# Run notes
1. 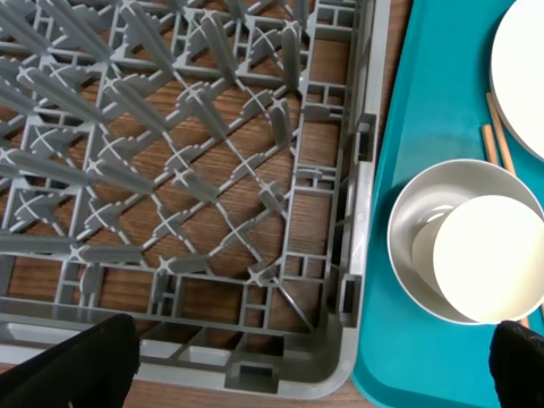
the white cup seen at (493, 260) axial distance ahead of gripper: 13.2 cm
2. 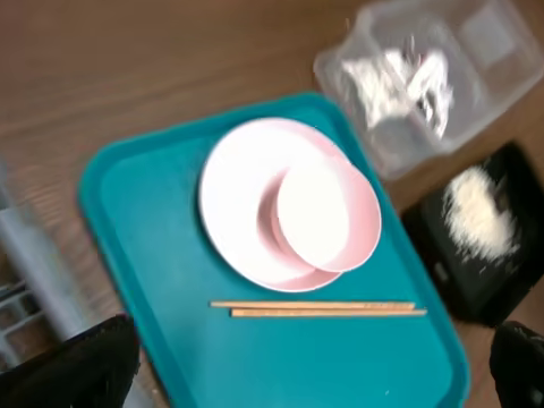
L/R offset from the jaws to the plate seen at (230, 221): left 8.3 cm
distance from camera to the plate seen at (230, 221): 36.0 cm
